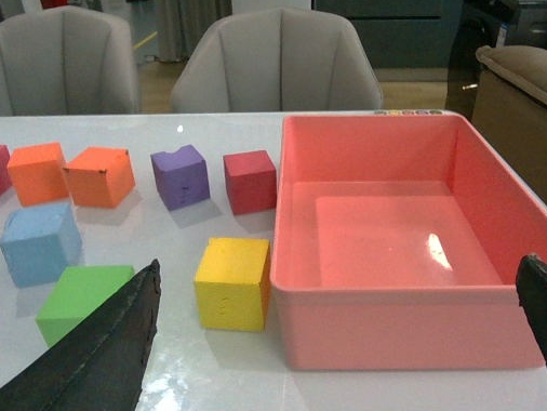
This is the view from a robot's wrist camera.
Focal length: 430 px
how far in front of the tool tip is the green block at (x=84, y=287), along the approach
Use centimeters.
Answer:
around 19.5 centimeters
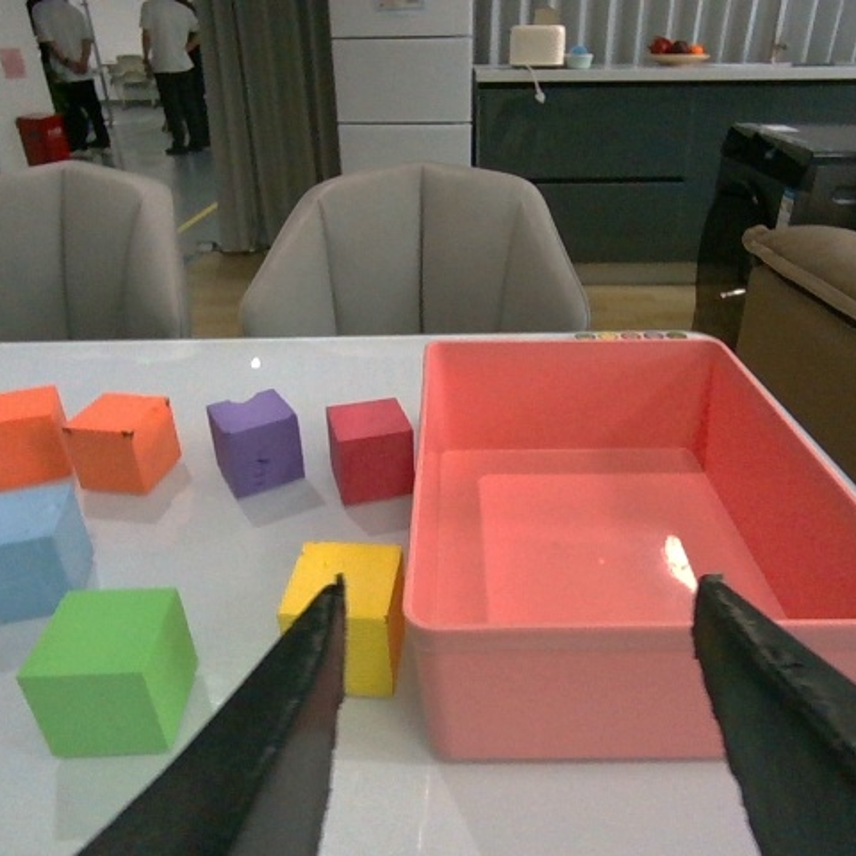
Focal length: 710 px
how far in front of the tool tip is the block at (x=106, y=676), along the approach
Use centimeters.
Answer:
around 16.2 centimeters
